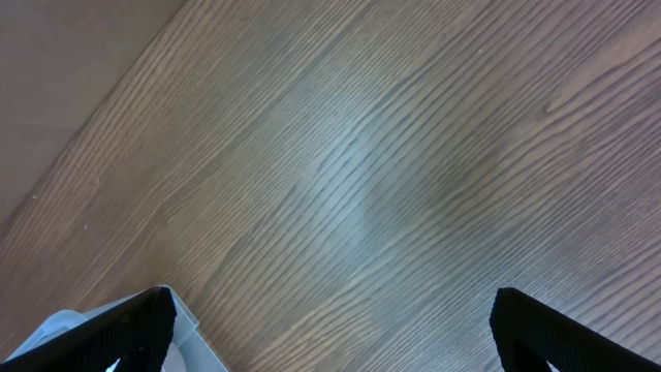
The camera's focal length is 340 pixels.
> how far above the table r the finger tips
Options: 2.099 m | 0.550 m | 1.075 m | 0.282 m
0.282 m
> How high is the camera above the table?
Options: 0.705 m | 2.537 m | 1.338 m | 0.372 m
0.372 m
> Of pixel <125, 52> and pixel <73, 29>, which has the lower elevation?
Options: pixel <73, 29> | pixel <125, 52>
pixel <125, 52>
